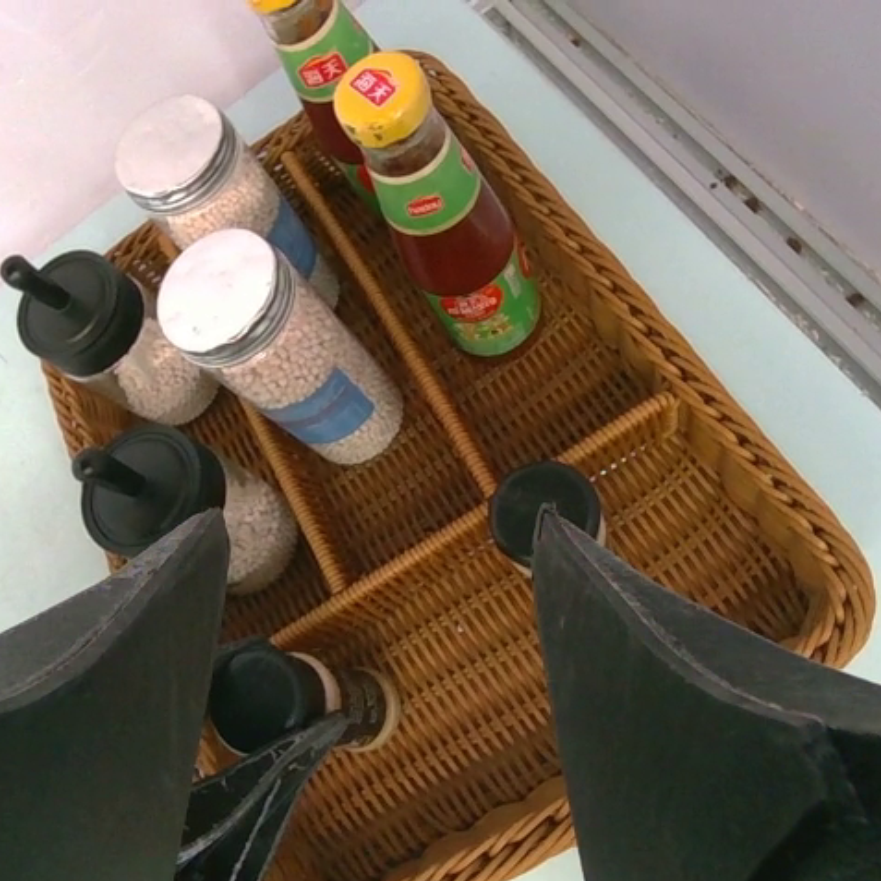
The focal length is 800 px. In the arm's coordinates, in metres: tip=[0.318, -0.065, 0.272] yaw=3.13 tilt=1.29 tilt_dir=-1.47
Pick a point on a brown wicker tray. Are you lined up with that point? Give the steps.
Brown wicker tray: pixel (434, 811)
Going straight down, the gripper lands at: (576, 667)
Error right in the picture ~ -0.070 m
Error up in the picture ~ -0.063 m
Picture right, in the arm's axes = (cos(yaw), sin(yaw)) = (cos(3.13), sin(3.13)) = (-1.000, 0.012)
Picture up, in the arm's axes = (-sin(yaw), cos(yaw)) = (-0.012, -1.000)
Move = error right * picture right + error up * picture up = -0.070 * (-1.000, 0.012) + (-0.063) * (-0.012, -1.000) = (0.071, 0.062) m
New position = tip + move = (0.318, -0.065) + (0.071, 0.062) = (0.389, -0.003) m
Length of the move = sqrt(0.071**2 + 0.062**2) = 0.094 m
Lined up (within 0.02 m)? 0.094 >= 0.02, so no
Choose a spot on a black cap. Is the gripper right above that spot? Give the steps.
Black cap: pixel (152, 479)
Going straight down, the gripper lands at: (576, 667)
Error right in the picture ~ -0.161 m
Error up in the picture ~ 0.075 m
Picture right, in the arm's axes = (cos(yaw), sin(yaw)) = (cos(3.13), sin(3.13)) = (-1.000, 0.012)
Picture up, in the arm's axes = (-sin(yaw), cos(yaw)) = (-0.012, -1.000)
Move = error right * picture right + error up * picture up = -0.161 * (-1.000, 0.012) + 0.075 * (-0.012, -1.000) = (0.160, -0.077) m
New position = tip + move = (0.318, -0.065) + (0.160, -0.077) = (0.478, -0.142) m
Length of the move = sqrt(0.160**2 + (-0.077)**2) = 0.178 m
Lined up (within 0.02 m)? 0.178 >= 0.02, so no
